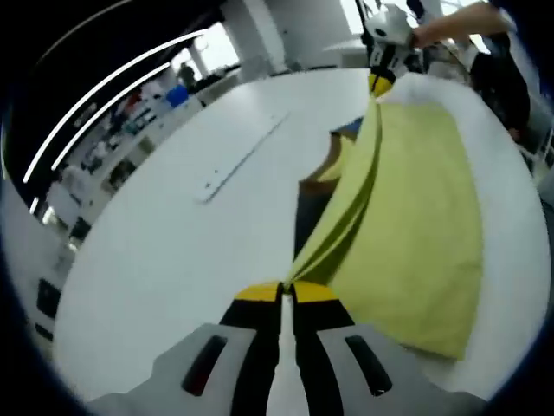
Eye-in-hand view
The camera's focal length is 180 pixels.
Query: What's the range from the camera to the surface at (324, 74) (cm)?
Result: approx. 59.8 cm
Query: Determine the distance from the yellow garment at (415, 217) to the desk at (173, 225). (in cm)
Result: approx. 33.0 cm
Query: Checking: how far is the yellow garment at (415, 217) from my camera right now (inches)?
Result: approx. 5.5 in
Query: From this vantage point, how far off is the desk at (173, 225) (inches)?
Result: approx. 10.3 in
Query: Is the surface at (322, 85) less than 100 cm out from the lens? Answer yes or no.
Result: yes
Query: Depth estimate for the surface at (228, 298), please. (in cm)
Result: approx. 16.2 cm
